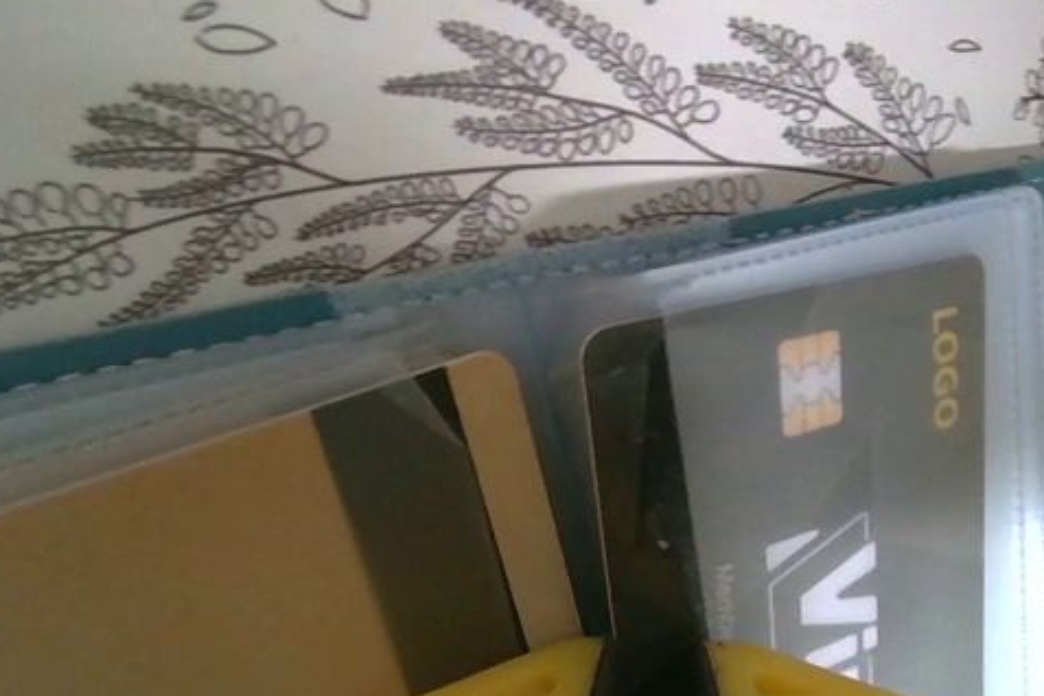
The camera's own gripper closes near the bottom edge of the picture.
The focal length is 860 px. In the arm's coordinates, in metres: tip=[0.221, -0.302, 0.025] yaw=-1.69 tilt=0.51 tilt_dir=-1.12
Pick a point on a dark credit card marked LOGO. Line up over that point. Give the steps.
Dark credit card marked LOGO: pixel (878, 454)
Spot straight below the gripper: (658, 679)
Gap right in the image ≈ 0.030 m
Gap up in the image ≈ 0.021 m
Image right, in the arm's axes = (cos(yaw), sin(yaw)) = (cos(-1.69), sin(-1.69)) = (-0.119, -0.993)
Image up, in the arm's axes = (-sin(yaw), cos(yaw)) = (0.993, -0.119)
Move = gap right × image right + gap up × image up = 0.030 × (-0.119, -0.993) + 0.021 × (0.993, -0.119) = (0.017, -0.032) m
Target = tip + move = (0.221, -0.302) + (0.017, -0.032) = (0.238, -0.334) m
Distance to move = √(0.017² + (-0.032)²) = 0.036 m
Lined up already (within 0.02 m)? 0.036 ≥ 0.02, so no
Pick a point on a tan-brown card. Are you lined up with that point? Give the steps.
Tan-brown card: pixel (176, 648)
Spot straight below the gripper: (658, 679)
Gap right in the image ≈ -0.046 m
Gap up in the image ≈ 0.014 m
Image right, in the arm's axes = (cos(yaw), sin(yaw)) = (cos(-1.69), sin(-1.69)) = (-0.119, -0.993)
Image up, in the arm's axes = (-sin(yaw), cos(yaw)) = (0.993, -0.119)
Move = gap right × image right + gap up × image up = -0.046 × (-0.119, -0.993) + 0.014 × (0.993, -0.119) = (0.019, 0.044) m
Target = tip + move = (0.221, -0.302) + (0.019, 0.044) = (0.240, -0.258) m
Distance to move = √(0.019² + 0.044²) = 0.048 m
Lined up (within 0.02 m)? 0.048 ≥ 0.02, so no
